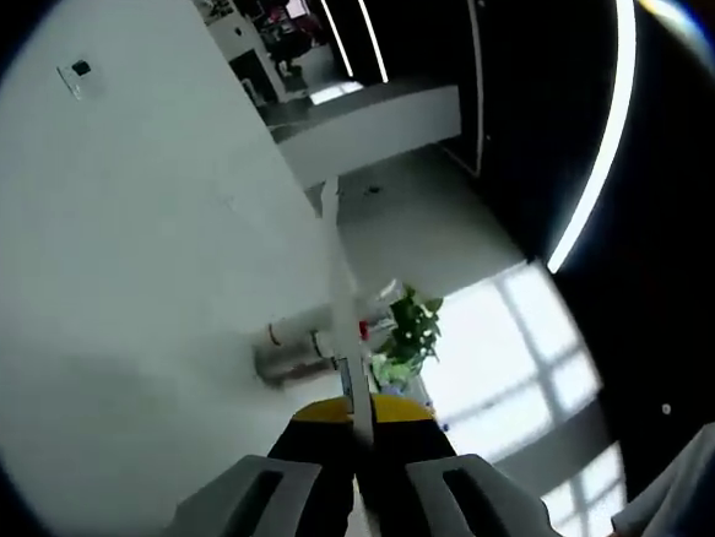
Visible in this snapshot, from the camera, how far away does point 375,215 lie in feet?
10.58

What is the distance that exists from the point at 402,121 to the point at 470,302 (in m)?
2.06

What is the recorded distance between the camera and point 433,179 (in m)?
3.35

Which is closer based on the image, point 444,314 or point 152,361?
point 152,361

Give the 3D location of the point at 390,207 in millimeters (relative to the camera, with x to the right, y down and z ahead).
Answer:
(418, -772, 3233)

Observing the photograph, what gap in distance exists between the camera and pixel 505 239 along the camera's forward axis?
2690 mm

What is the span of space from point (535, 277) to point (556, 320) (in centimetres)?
54.2

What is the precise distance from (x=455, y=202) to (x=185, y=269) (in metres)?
3.31

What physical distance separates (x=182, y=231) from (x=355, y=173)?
145.54 inches

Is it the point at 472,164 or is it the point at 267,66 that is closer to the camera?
the point at 267,66

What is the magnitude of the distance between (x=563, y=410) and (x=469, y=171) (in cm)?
316.9

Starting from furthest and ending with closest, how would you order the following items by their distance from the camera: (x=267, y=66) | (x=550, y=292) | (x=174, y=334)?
(x=550, y=292)
(x=267, y=66)
(x=174, y=334)

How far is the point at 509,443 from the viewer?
5.454ft

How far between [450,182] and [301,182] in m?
1.98

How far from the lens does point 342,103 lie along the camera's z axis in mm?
2426

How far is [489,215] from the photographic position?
2.89 meters

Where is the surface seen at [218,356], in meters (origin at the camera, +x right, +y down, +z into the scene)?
(-0.133, 0.083, 0.213)

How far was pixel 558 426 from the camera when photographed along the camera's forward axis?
61.22 inches

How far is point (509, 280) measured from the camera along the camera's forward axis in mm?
2476

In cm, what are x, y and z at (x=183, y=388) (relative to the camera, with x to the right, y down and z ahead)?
(-13.5, 9.1, 15.2)

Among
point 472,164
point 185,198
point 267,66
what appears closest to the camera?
point 185,198

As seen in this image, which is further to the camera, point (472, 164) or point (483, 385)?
point (472, 164)

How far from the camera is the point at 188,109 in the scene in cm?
28.5
